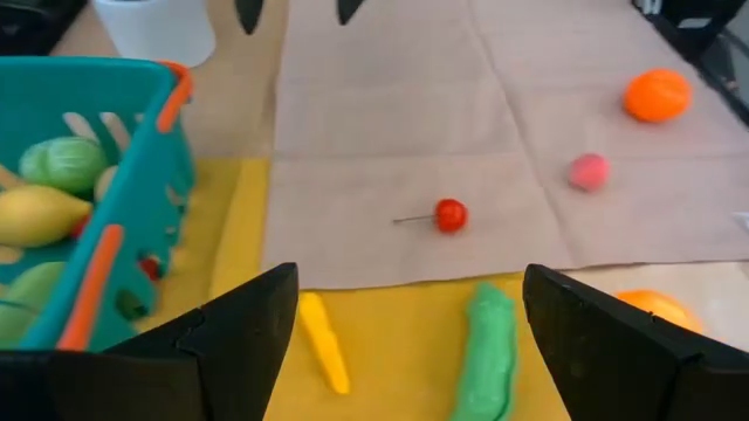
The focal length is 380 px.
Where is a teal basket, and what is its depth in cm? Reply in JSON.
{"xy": [91, 88], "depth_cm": 27.1}
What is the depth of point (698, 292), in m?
0.27
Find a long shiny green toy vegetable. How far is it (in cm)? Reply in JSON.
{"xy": [487, 378], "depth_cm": 20.9}
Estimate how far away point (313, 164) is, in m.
0.33
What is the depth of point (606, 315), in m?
0.07
